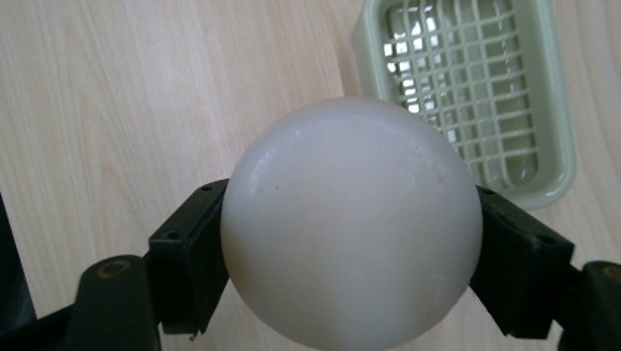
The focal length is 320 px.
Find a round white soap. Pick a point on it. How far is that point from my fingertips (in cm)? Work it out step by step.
Where the fingertips would meet: at (335, 193), depth ~ 11.2 cm
Round white soap: at (352, 223), depth ~ 6.9 cm
Ahead = object depth - fingertip depth = 6.9 - 11.2 = -4.3 cm
Right of the fingertips ~ 0.0 cm
Down from the fingertips ~ 0.4 cm
Distance = sqrt(ahead**2 + right**2 + down**2) = sqrt((-4.3)**2 + 0.0**2 + 0.4**2) = 4.3 cm
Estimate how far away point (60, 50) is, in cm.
18.9
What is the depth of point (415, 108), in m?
0.164
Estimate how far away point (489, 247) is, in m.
0.077
